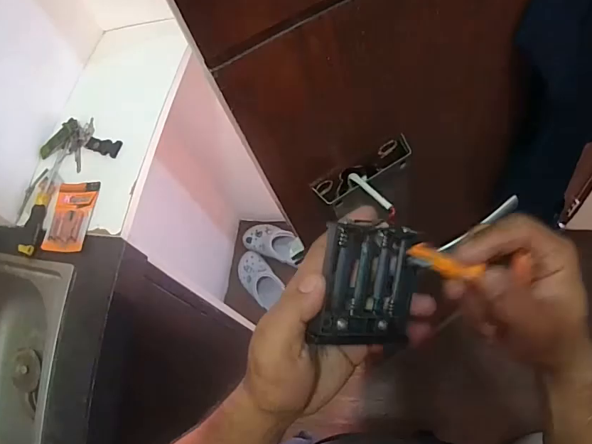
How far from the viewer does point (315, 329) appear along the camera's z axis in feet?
0.85

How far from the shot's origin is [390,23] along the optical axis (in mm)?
210

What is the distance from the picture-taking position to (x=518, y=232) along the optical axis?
8.71 inches

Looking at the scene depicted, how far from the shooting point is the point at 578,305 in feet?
0.69

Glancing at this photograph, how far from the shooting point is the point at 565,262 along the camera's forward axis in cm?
22.1

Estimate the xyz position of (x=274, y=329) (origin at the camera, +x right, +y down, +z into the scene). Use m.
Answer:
(-0.013, 0.063, 0.250)

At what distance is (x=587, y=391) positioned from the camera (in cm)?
23.5

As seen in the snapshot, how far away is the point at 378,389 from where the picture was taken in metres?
1.16

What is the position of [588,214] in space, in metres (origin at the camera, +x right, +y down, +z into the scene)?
(0.938, -0.015, 1.183)

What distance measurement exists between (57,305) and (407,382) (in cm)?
94.0

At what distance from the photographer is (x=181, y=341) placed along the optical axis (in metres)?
0.75

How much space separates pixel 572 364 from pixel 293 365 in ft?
0.57

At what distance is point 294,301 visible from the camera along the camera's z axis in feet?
0.83

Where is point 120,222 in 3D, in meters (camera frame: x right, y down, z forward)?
(-0.238, 0.002, 0.562)
